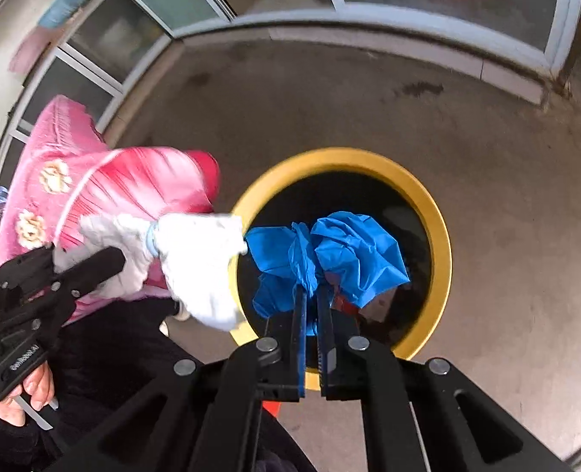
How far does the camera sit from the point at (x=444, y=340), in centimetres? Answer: 41.2 cm
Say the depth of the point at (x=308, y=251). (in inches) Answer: 4.9 in
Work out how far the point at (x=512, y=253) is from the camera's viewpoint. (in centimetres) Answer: 38.3 cm
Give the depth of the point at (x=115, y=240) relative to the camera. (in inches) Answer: 5.4 in
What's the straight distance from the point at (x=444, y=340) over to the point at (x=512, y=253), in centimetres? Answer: 22.3 cm
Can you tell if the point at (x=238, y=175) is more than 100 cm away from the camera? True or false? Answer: false
